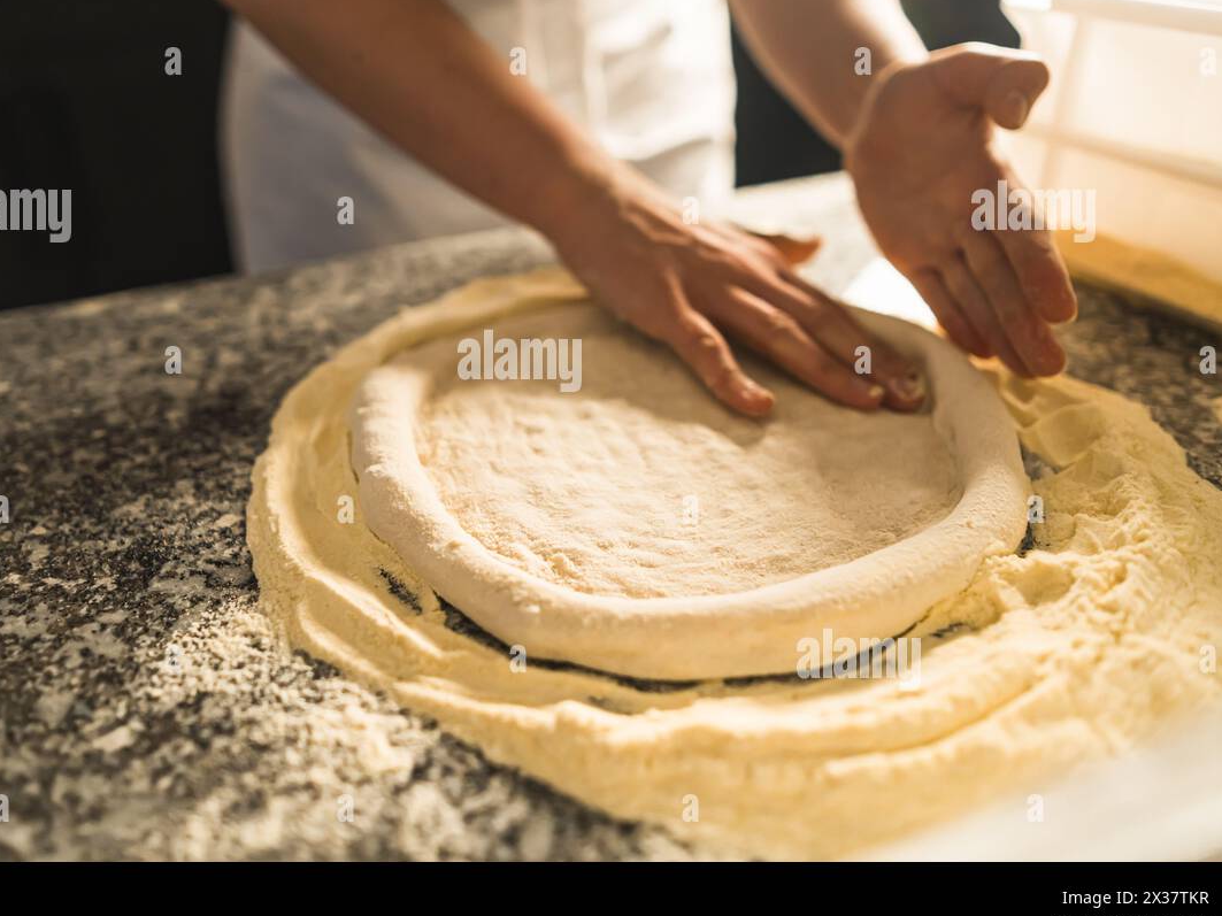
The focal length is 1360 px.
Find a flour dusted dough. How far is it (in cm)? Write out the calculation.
Position in the image: (679, 498)
Endpoints: (356, 475), (1021, 522)
Apparent span = √((1021 - 356)² + (522 - 475)²) = 667 px
Real span ≈ 30.0 cm
Depth = focal length · real span / apparent span = 1360 · 30.0 / 667 = 61.2 cm
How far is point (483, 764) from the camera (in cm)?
51.2
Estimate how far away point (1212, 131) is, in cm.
68.8
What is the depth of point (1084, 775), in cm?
49.7
